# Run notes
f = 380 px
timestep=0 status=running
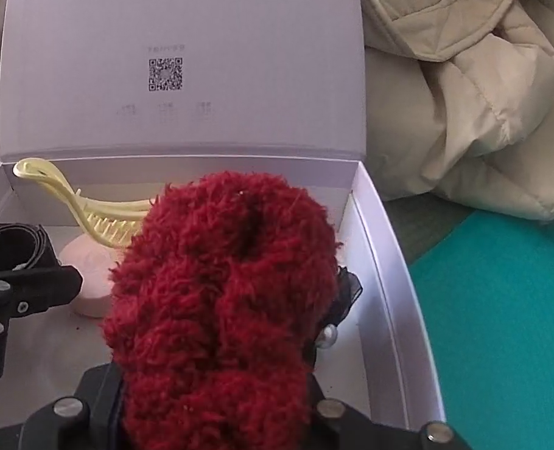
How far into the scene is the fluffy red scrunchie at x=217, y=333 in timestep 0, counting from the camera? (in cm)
8.2
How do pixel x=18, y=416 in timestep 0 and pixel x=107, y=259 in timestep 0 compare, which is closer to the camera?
pixel x=18, y=416 in timestep 0
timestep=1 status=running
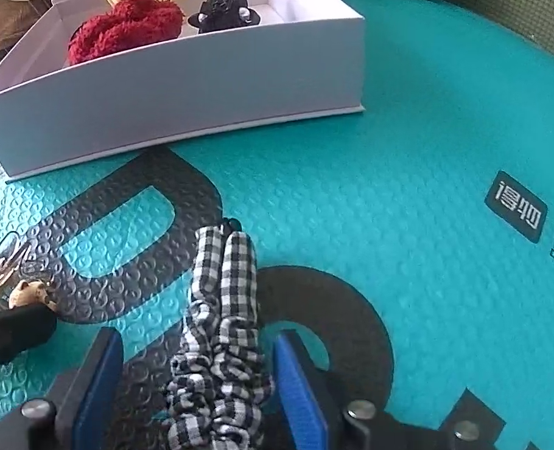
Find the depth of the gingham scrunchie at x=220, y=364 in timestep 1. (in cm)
11.0
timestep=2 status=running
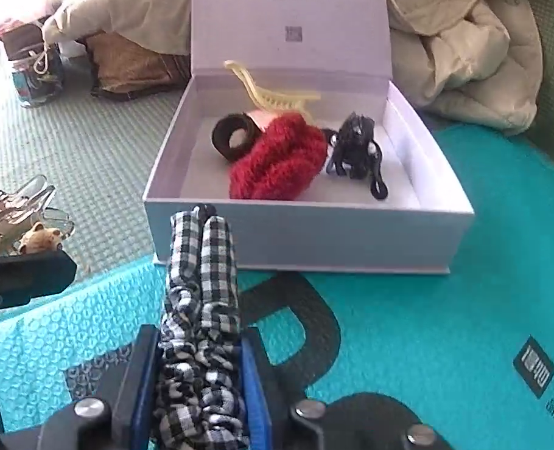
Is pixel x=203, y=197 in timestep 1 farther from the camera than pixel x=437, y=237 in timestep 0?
No
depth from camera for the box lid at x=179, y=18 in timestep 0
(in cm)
18.3
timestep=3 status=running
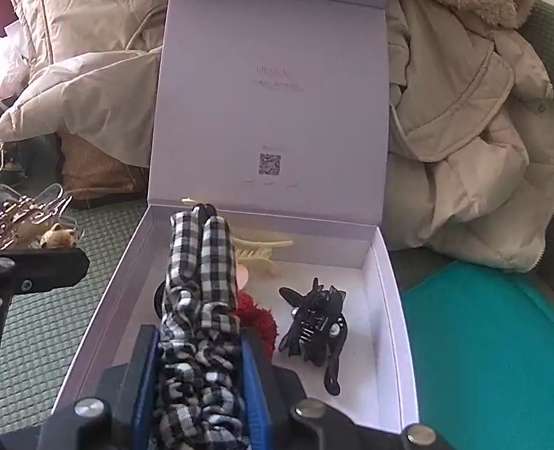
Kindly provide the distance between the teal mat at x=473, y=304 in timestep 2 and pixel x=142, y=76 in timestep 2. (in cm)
46.5
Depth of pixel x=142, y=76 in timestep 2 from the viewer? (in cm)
45.5
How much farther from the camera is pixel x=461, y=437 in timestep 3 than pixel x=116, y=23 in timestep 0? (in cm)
7.0
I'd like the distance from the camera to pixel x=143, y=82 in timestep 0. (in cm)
18.8
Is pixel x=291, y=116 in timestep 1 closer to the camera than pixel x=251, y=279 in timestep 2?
Yes
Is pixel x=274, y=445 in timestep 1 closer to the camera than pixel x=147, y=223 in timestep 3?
Yes
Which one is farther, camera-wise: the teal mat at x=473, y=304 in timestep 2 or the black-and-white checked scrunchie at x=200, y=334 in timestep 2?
teal mat
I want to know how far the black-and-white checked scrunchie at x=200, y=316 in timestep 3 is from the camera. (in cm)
11.3
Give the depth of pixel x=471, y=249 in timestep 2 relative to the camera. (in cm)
29.7
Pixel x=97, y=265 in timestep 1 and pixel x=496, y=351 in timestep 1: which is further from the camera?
pixel x=97, y=265 in timestep 1
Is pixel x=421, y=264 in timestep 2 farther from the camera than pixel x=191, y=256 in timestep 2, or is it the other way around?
pixel x=421, y=264 in timestep 2
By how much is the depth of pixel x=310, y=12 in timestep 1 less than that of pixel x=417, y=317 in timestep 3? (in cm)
9.7
